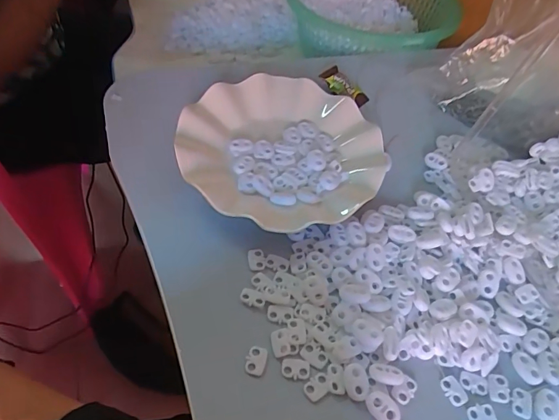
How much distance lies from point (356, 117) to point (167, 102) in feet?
1.099

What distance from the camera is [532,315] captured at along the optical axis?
12.54 inches

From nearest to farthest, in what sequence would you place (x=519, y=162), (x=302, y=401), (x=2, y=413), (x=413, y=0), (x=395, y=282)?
(x=2, y=413) < (x=302, y=401) < (x=395, y=282) < (x=519, y=162) < (x=413, y=0)

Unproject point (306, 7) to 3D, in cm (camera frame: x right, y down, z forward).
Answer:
(3.6, -26.2, 56.4)

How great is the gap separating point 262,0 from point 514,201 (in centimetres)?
49.5

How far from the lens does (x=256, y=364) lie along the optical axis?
0.918 ft

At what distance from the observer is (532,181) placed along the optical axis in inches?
15.10

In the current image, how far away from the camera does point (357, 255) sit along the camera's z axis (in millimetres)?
327

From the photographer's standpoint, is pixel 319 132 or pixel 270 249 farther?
pixel 319 132

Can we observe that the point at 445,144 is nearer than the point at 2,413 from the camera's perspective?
No

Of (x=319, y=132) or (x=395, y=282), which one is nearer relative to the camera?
(x=395, y=282)

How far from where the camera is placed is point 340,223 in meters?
0.344

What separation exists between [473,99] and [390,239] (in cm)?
21.1

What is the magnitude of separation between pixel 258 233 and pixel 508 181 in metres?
0.231

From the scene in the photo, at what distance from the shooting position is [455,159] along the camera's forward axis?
408 millimetres

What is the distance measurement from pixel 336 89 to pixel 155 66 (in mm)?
258

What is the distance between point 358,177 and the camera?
37.6 cm

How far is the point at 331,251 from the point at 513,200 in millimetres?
173

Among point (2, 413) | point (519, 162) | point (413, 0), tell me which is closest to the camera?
point (2, 413)

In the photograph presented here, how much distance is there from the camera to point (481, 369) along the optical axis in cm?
28.8

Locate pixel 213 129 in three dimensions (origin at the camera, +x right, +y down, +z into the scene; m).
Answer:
(-0.060, -0.074, 0.398)

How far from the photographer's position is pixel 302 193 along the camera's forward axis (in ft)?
1.188

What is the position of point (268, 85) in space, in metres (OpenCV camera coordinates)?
(-0.011, -0.123, 0.429)
